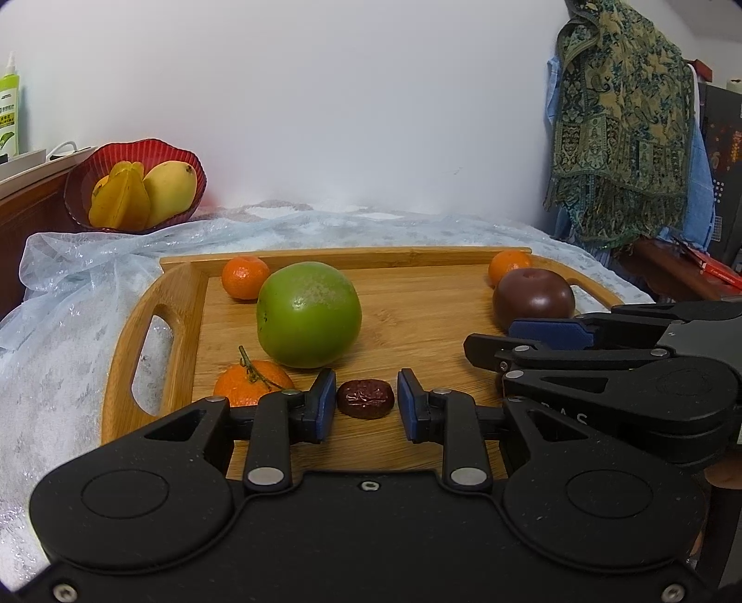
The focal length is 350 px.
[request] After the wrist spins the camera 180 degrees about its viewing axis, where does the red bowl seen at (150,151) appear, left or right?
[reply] right
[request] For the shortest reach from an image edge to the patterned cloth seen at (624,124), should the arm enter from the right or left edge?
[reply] right
